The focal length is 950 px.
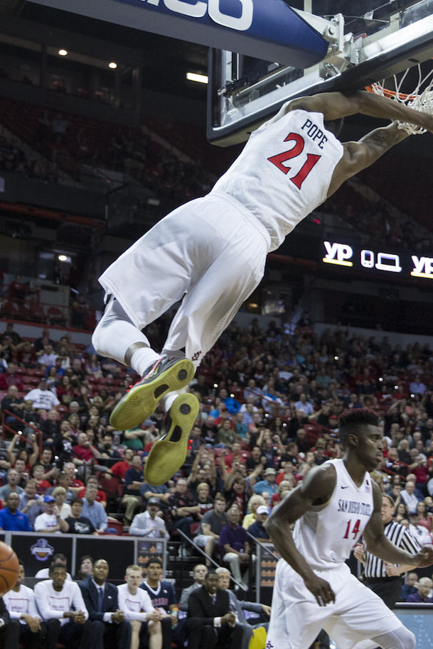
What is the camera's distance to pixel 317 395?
2276cm

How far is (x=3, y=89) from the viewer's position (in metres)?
26.2

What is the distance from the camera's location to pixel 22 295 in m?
23.3

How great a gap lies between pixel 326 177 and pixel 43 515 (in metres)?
7.61

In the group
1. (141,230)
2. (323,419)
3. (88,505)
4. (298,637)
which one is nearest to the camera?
(298,637)

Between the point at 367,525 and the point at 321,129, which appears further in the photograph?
the point at 367,525

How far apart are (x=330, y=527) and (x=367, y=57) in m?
2.90

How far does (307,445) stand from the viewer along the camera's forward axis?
1872 cm

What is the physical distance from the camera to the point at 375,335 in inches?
1117

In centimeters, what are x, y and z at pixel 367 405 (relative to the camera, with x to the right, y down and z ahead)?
(378, 202, 2376)

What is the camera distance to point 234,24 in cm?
528

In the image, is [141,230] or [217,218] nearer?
[217,218]

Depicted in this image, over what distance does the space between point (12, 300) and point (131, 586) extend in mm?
12963

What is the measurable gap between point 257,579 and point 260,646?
103 centimetres

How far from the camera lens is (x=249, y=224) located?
4.88 m

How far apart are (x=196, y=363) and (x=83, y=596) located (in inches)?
273

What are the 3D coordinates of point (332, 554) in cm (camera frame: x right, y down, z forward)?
(74, 147, 605)

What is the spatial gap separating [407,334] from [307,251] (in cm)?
459

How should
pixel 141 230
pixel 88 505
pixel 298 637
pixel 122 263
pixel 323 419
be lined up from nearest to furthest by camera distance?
1. pixel 122 263
2. pixel 298 637
3. pixel 88 505
4. pixel 323 419
5. pixel 141 230

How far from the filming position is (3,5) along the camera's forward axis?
84.9 feet

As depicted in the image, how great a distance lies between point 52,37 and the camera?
27.3 meters

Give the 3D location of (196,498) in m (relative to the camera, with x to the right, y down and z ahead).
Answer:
(-0.30, 2.63, 14.34)

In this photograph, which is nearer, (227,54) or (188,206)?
(188,206)
